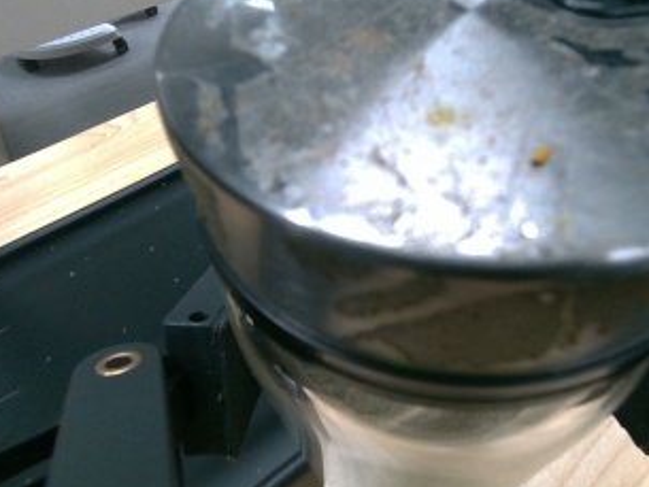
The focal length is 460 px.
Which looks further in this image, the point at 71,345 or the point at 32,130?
the point at 32,130

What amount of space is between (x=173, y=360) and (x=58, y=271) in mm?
199

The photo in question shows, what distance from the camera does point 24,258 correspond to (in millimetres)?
253

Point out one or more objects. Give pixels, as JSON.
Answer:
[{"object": "steel lid", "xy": [481, 145]}]

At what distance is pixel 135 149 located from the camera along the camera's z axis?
332 mm

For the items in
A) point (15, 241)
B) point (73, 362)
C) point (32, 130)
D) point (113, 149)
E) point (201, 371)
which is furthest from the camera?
point (32, 130)

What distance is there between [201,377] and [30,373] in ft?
0.550

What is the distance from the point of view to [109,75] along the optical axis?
70.04 inches

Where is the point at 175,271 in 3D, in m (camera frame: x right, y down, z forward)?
(-0.072, 0.013, 0.231)

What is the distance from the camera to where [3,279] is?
245 mm

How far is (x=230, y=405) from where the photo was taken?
7.9cm

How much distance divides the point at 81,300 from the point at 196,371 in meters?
0.177

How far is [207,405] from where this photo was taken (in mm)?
78

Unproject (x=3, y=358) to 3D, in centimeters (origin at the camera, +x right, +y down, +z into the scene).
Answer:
(-13.9, 5.0, 21.3)

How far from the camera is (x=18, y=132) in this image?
1588 mm

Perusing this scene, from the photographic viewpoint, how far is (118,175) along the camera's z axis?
31.5cm

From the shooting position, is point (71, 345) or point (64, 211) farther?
point (64, 211)
